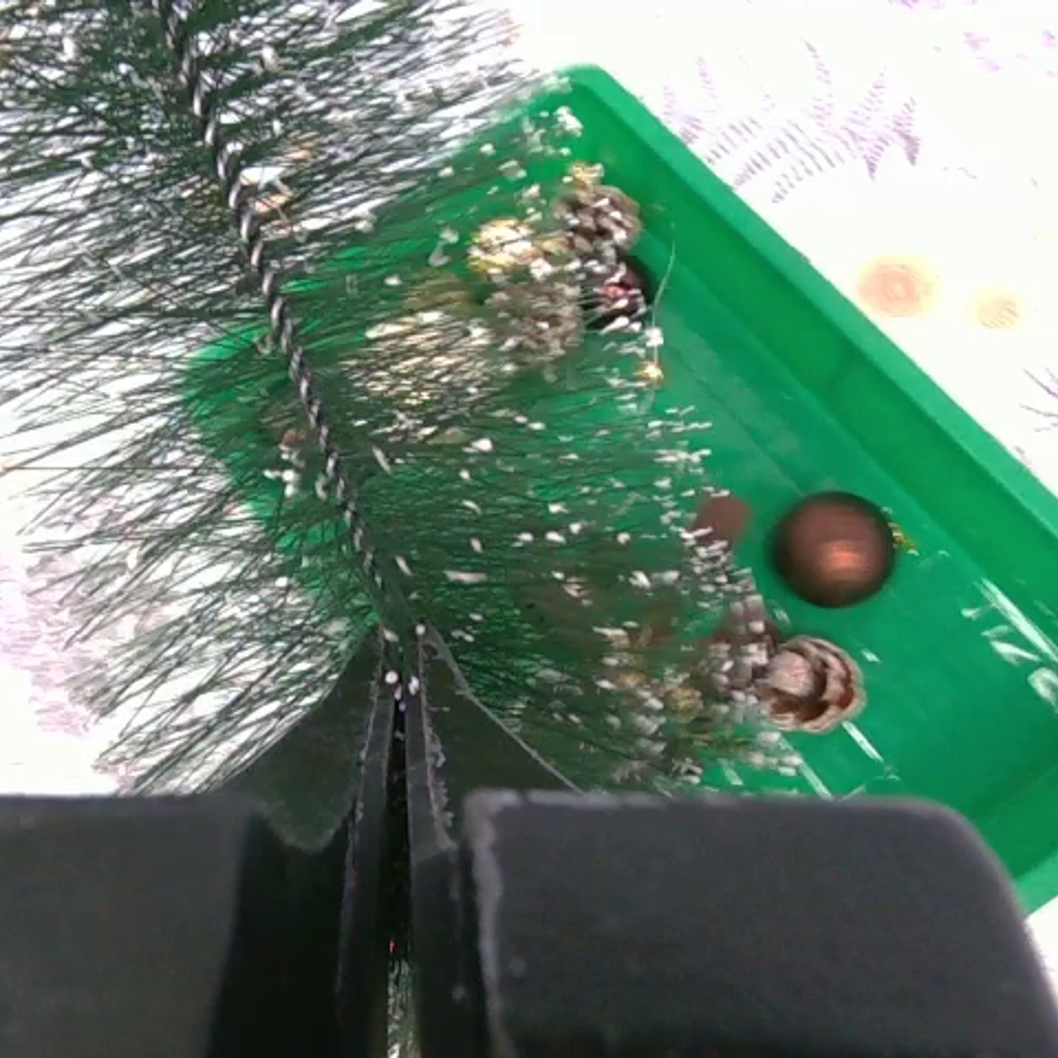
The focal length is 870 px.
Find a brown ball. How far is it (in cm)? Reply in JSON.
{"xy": [832, 549], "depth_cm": 33.3}
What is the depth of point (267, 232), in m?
0.15
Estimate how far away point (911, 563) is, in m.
0.36
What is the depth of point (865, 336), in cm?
33.0
